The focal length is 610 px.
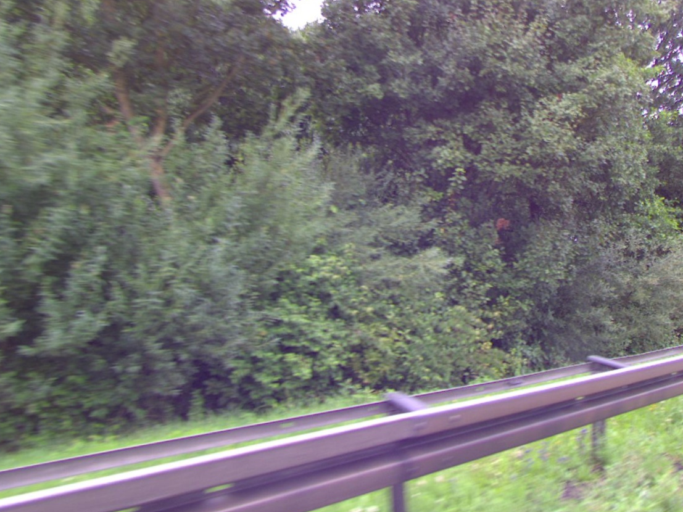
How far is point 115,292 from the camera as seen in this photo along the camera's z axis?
5.96 m

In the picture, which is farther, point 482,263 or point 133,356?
point 482,263

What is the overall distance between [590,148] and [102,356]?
309 inches

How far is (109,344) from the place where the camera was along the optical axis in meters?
7.04

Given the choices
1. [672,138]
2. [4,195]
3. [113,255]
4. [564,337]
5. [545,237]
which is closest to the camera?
[4,195]

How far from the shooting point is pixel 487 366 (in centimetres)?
914

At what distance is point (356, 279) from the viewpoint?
892 cm

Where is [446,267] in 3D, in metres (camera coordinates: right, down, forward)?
(1.68, 0.17, 9.66)

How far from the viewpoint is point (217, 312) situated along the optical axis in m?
6.58

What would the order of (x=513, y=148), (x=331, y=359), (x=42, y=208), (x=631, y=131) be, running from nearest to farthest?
(x=42, y=208) → (x=331, y=359) → (x=513, y=148) → (x=631, y=131)

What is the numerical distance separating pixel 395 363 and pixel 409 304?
0.98 m

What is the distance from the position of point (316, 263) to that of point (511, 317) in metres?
4.47

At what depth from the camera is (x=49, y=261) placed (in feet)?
21.4

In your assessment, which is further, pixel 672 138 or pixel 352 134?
pixel 672 138

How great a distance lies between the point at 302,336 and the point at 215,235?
5.78ft

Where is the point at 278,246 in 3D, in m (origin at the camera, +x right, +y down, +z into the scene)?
(-0.82, -0.12, 8.21)

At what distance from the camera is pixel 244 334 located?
21.7 feet

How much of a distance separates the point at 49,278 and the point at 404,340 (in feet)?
14.6

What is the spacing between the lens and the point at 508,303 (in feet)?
34.8

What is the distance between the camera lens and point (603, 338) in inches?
479

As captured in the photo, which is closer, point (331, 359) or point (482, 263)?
point (331, 359)

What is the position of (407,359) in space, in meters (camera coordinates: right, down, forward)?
(0.93, 1.38, 8.47)

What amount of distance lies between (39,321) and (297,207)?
10.8ft
